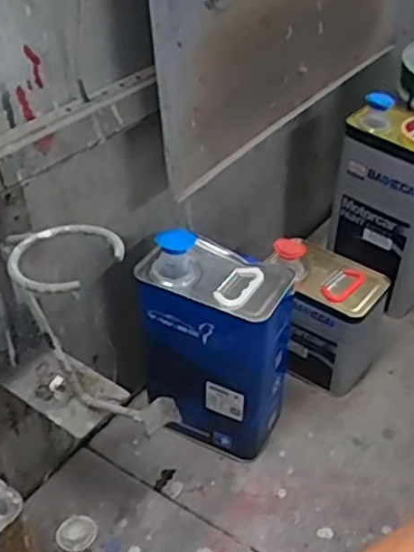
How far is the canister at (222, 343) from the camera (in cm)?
85.3
